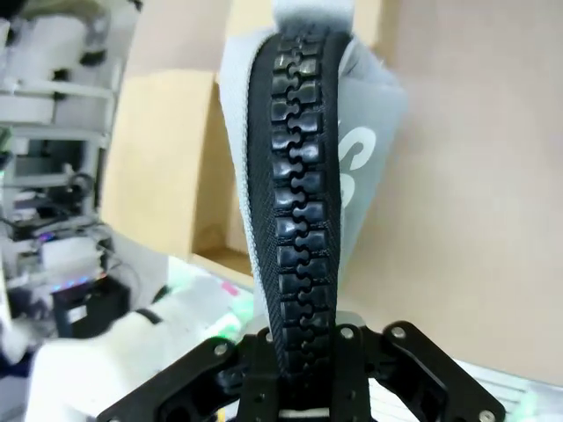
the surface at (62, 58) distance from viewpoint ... 2.066 meters
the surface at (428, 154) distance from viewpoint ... 0.347 meters
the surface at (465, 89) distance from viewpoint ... 0.318 meters
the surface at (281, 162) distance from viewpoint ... 0.073 meters
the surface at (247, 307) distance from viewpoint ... 0.628 meters
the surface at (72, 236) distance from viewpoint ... 1.778 meters
